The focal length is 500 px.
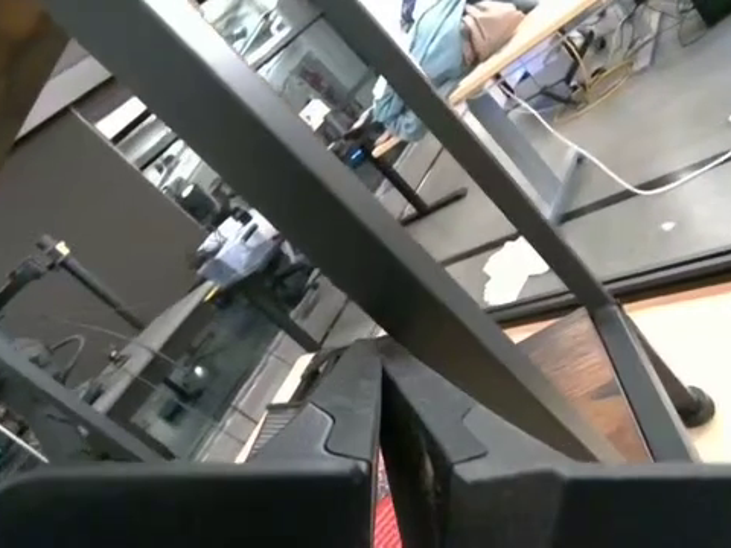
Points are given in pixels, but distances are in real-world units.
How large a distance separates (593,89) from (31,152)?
3.501 m

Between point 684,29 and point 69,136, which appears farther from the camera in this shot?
point 69,136

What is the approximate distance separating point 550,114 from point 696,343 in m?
3.165

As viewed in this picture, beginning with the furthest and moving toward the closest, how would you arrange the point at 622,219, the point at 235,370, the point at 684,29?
the point at 235,370, the point at 684,29, the point at 622,219

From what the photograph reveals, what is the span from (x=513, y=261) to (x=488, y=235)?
42.1cm

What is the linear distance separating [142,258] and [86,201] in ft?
1.663

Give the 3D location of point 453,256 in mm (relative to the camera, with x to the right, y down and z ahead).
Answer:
(471, -95, 2735)

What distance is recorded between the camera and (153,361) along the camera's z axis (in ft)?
3.331

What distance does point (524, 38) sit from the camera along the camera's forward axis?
62.24 inches

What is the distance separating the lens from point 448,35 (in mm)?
1695

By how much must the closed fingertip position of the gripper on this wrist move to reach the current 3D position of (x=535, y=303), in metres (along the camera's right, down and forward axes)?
(0.175, 0.012, 0.423)

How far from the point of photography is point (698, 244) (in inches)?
62.41

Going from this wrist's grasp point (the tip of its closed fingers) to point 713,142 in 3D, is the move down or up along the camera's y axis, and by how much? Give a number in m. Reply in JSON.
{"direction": "up", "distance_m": 0.499}

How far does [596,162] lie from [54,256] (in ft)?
7.400

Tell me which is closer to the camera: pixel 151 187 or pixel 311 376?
pixel 311 376

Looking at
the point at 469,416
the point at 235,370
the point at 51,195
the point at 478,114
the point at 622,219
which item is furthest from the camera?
the point at 235,370

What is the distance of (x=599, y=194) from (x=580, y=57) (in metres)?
1.574

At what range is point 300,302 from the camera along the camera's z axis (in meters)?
3.970

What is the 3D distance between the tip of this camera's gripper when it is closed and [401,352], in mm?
12

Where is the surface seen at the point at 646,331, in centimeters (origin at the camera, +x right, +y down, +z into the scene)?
(23.0, 4.7, 42.1)

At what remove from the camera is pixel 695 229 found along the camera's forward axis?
163.8cm

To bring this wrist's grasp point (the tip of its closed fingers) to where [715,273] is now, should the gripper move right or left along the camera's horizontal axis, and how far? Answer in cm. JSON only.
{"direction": "right", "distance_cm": 27.1}

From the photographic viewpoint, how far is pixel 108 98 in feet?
10.921

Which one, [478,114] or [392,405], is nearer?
[392,405]

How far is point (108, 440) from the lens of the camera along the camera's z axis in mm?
615

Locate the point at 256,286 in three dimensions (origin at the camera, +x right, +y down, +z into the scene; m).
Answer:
(-0.628, 0.075, 2.794)

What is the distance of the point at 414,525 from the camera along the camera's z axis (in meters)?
0.076
